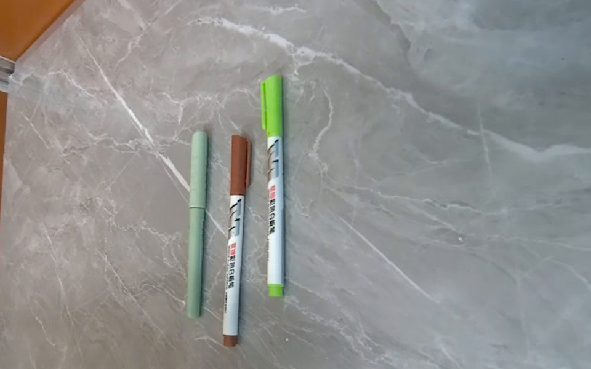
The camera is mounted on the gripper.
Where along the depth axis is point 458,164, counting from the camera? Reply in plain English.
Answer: Its depth is about 23.2 cm.
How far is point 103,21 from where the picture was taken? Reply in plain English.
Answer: Somewhere near 47.0 cm.
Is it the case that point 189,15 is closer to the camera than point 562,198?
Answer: no
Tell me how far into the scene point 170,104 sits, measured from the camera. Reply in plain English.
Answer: It's about 37.4 cm away.
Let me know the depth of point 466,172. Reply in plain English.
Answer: That's 23.0 cm.
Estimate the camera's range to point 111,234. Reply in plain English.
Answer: Close to 39.7 cm.
